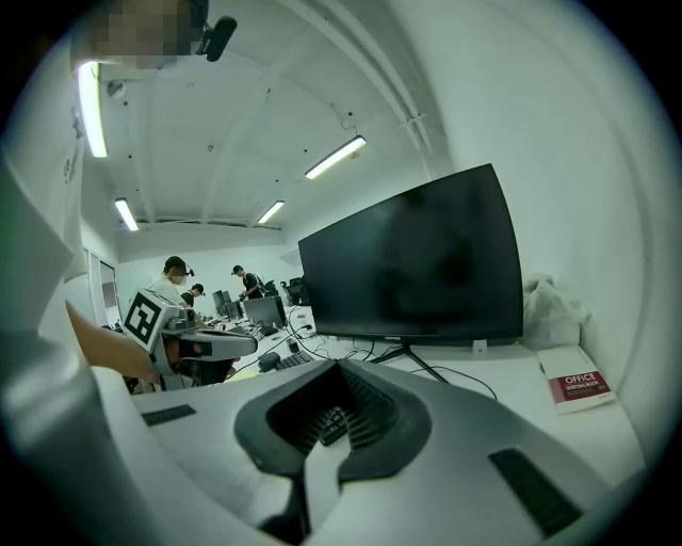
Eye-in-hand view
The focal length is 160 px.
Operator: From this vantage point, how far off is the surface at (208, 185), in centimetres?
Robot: 240cm
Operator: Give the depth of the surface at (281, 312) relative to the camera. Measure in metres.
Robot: 1.04m
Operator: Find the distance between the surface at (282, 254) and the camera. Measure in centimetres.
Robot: 492cm
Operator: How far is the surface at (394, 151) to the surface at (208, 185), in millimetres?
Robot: 3716mm
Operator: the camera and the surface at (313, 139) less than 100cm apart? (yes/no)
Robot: no
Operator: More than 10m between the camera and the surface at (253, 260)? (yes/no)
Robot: no
